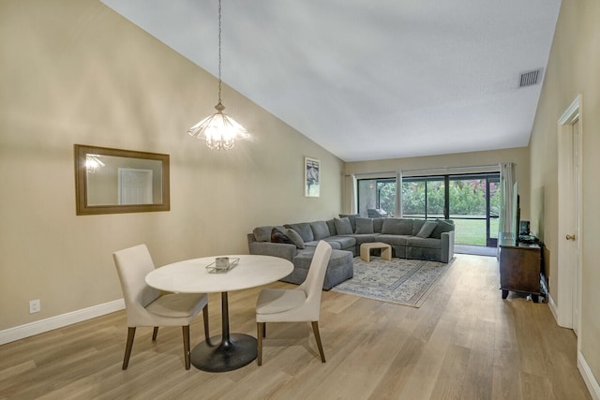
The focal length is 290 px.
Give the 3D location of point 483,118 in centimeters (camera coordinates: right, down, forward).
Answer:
(318, -141, 497)

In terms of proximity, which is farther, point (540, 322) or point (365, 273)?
point (365, 273)

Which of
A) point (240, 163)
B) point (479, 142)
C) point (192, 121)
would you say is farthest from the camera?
point (479, 142)

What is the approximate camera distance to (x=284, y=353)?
7.80 feet

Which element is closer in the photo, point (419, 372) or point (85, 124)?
point (419, 372)

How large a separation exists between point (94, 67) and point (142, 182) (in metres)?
1.33

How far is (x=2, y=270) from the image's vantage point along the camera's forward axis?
2596mm

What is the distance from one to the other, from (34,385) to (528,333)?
4.04 m

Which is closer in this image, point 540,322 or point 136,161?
point 540,322

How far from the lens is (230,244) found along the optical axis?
15.3ft

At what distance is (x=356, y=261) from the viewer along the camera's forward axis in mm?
5719

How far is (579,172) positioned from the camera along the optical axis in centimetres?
219

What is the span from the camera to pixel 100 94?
10.5 ft

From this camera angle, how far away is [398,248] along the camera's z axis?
6082 millimetres

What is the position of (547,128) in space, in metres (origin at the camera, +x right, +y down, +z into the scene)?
(3.15, -0.90, 3.64)

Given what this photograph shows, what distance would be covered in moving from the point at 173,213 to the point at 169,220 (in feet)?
0.39

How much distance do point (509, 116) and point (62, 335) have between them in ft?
22.2

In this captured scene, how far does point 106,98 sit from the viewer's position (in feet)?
10.7

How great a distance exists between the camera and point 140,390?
1936 mm

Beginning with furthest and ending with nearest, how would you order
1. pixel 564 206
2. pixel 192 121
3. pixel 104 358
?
1. pixel 192 121
2. pixel 564 206
3. pixel 104 358

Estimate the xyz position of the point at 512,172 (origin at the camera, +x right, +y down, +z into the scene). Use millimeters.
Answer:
(4616, -591, 6234)

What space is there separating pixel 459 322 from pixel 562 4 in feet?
10.2

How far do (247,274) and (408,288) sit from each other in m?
2.70
